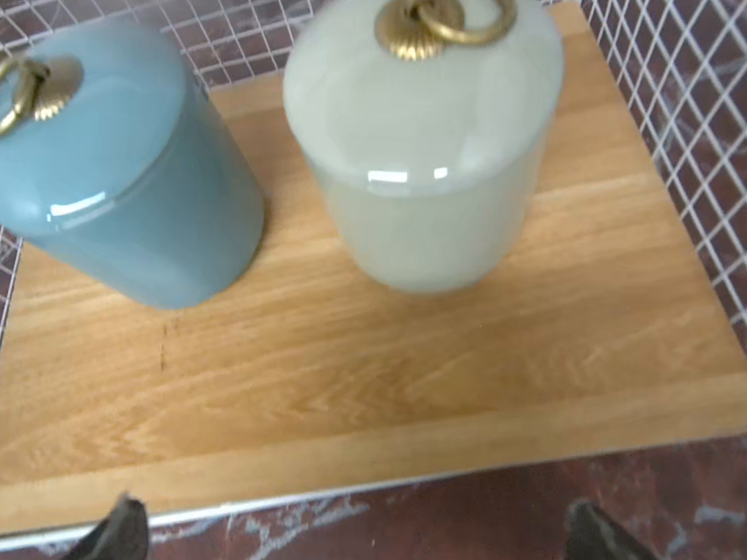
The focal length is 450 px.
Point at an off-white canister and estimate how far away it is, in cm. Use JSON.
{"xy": [424, 69], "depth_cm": 10.8}
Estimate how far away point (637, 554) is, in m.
0.077
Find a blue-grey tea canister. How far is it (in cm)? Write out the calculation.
Position in the image: (107, 164)
Endpoints: (66, 262), (181, 58)
Size in pixels = √((181 − 66)² + (262 − 58)²) = 234 px
Actual size ≈ 6.9 cm
Distance = focal length × actual size / size in pixels = 450 × 6.9 / 234 = 13.3 cm
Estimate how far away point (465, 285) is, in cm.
17.3
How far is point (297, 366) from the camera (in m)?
0.176
